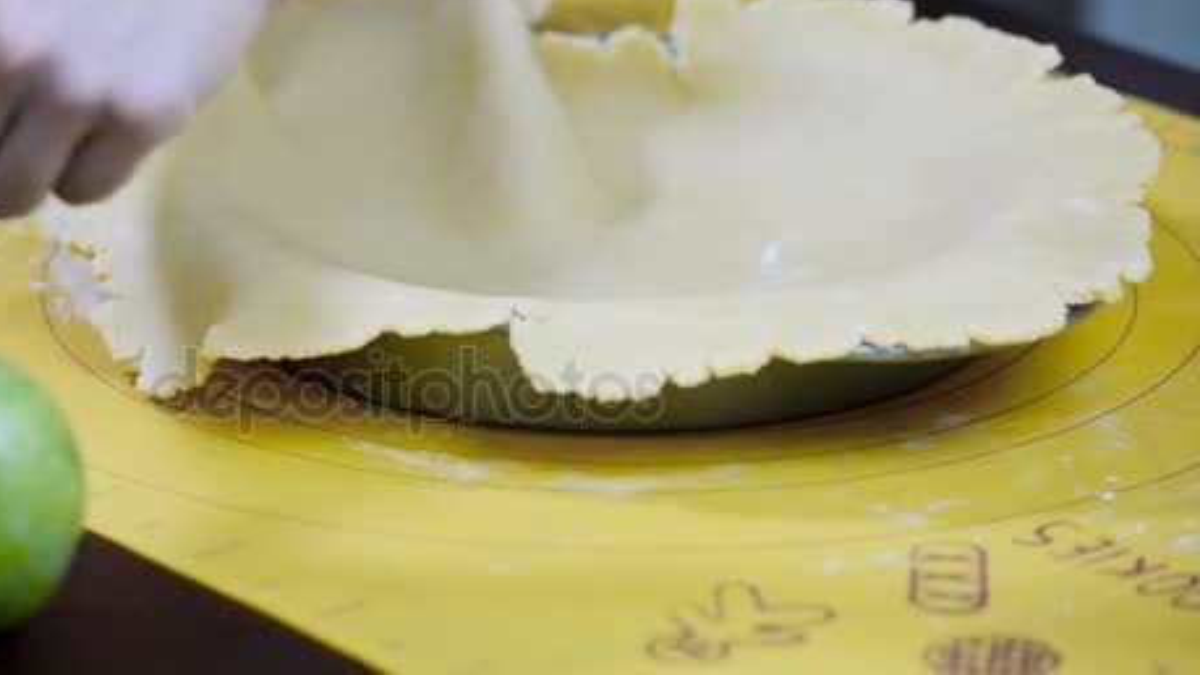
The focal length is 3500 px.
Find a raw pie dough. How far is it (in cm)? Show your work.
Position in the image: (615, 192)
Edge pixels: (43, 223), (1156, 160)
Apparent size = sqrt((1156 - 43)^2 + (223 - 160)^2) = 1115 px
Physical size ≈ 32.1 cm
Depth = focal length * physical size / apparent size = 3500 * 32.1 / 1115 = 100.8 cm
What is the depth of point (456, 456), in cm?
89.4
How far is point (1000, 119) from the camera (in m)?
0.99
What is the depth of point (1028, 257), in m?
0.90
